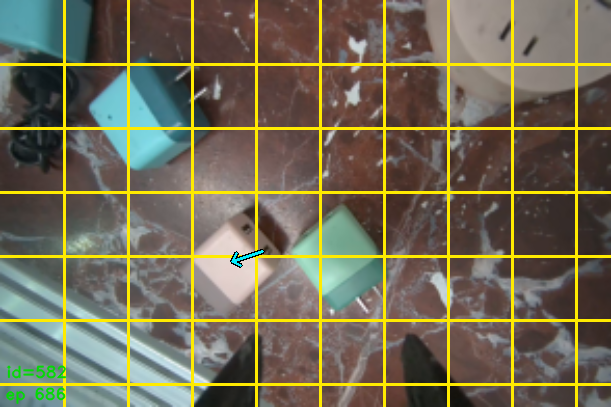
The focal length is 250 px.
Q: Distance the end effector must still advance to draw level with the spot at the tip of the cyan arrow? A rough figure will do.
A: 2 inches
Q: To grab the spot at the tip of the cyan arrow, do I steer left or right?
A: left
